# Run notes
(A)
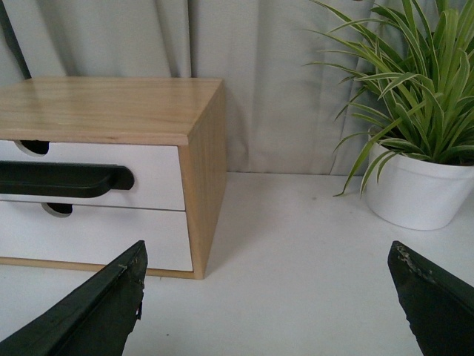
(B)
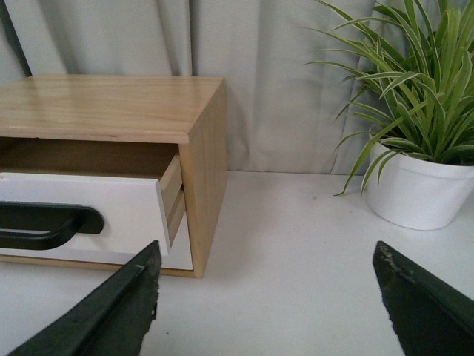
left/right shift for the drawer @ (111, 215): Left by 5 inches
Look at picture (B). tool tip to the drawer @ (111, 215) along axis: 5 inches
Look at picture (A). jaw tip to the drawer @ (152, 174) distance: 9 inches
